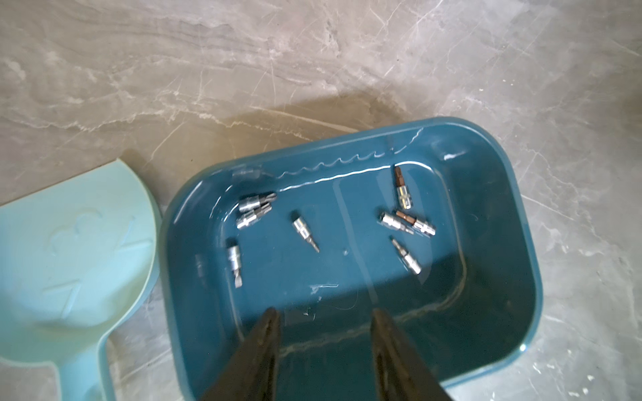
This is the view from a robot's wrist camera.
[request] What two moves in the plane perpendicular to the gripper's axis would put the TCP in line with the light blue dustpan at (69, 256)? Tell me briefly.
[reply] Move 221 mm to the left and 45 mm down.
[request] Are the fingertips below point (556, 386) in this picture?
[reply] No.
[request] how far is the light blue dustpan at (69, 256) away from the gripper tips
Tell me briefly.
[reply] Close to 242 mm.
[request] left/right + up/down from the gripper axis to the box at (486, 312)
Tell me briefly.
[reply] Move 134 mm to the right and 75 mm down.
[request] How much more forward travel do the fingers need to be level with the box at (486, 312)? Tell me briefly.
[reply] 60 mm.
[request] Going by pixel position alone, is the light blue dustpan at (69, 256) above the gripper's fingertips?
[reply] Yes.
